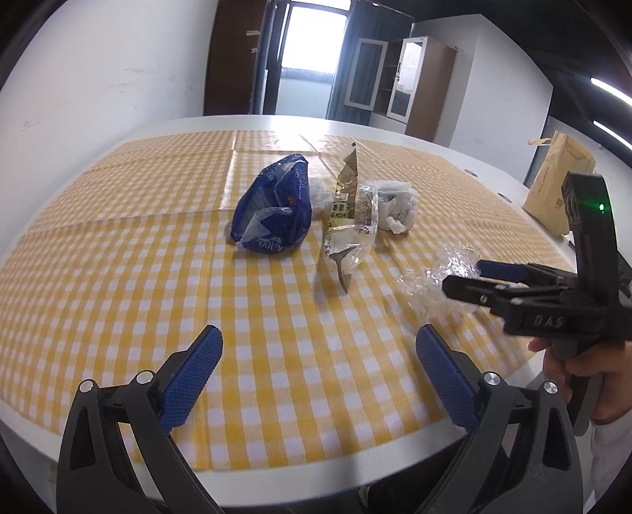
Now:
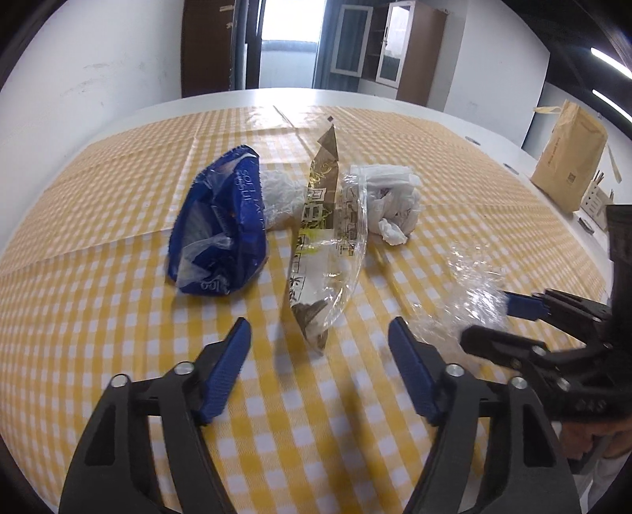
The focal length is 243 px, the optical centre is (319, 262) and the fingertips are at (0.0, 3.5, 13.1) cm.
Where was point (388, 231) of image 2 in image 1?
[392, 222]
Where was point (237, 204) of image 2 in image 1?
[296, 188]
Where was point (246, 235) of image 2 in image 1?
[302, 208]
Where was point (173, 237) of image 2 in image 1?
[237, 211]
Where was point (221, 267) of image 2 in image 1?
[278, 230]
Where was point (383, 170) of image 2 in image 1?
[391, 183]
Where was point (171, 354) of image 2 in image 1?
[232, 286]
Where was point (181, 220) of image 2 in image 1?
[246, 199]
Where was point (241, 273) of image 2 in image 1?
[293, 235]
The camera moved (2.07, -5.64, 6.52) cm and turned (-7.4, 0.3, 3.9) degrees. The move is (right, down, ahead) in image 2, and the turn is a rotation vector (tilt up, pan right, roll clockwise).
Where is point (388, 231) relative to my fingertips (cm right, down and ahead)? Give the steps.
Match in image 1: (392, 222)
Lens distortion: small
Corrected for the turn = (392, 222) rotated by (7.4, -0.3, -3.9) degrees = (389, 184)
Disparity in y = 184 - 231 = -47 px
Pixels from centre = 184 - 262 = -78 px
Depth = (focal length · move down - pixels from centre · move ahead) / disparity = (243 · (-5.64) - (-78) · 6.52) / (-47) = (-1370.52 - (-508.56)) / (-47) = -861.96 / (-47) = 18.3 cm
Right of the camera ≈ 5.4 cm
Down from the camera ≈ -2.4 cm
Offset = (right, down, depth) - fingertips = (5.4, -2.4, 18.3) - (0.0, 3.5, 13.1) = (5.4, -5.9, 5.2) cm
Between the fingers? no
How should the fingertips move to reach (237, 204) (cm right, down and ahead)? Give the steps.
Match in image 1: (296, 188)
Lens distortion: too large to triangulate
Depth by eye ≈ 13.6 cm
Right of the camera ≈ -4.9 cm
Down from the camera ≈ -3.4 cm
Offset = (right, down, depth) - fingertips = (-4.9, -3.4, 13.6) - (0.0, 3.5, 13.1) = (-4.9, -6.9, 0.5) cm
Between the fingers? no
